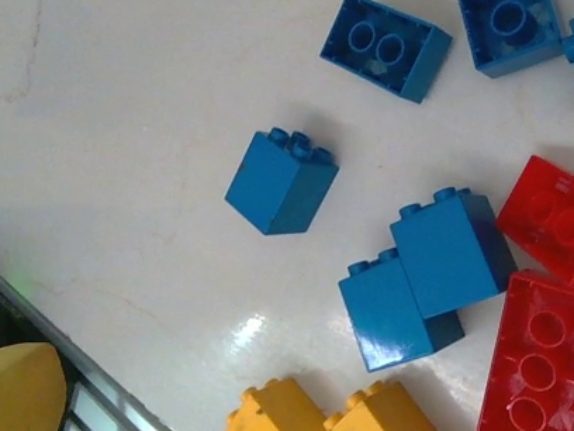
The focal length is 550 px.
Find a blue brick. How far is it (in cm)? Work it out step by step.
Location: (391, 48)
Opposite edges: (334, 24), (438, 70)
Size in pixels = √((438 − 334)² + (70 − 24)²) = 114 px
Actual size ≈ 5.1 cm
Distance = focal length × actual size / size in pixels = 550 × 5.1 / 114 = 24.6 cm
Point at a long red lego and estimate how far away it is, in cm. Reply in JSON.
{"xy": [545, 351], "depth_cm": 19.4}
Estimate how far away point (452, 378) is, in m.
0.232
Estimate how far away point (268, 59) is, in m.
0.299
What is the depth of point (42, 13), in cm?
43.8
